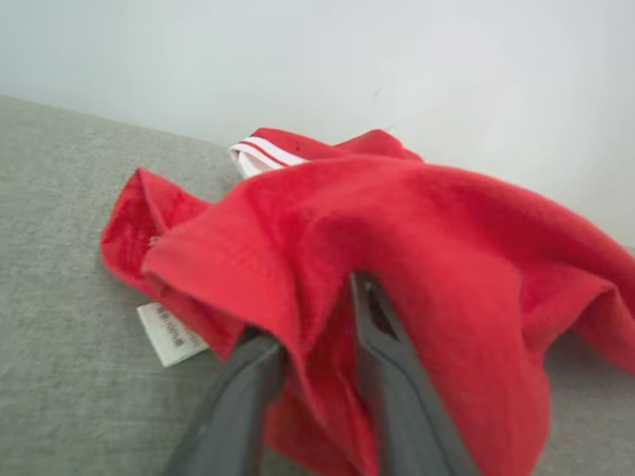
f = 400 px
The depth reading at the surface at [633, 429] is 6.9 inches.
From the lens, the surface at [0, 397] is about 3.5 inches away.
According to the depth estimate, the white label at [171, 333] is 4.7 inches from the camera.
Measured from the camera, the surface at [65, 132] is 7.4 inches away.
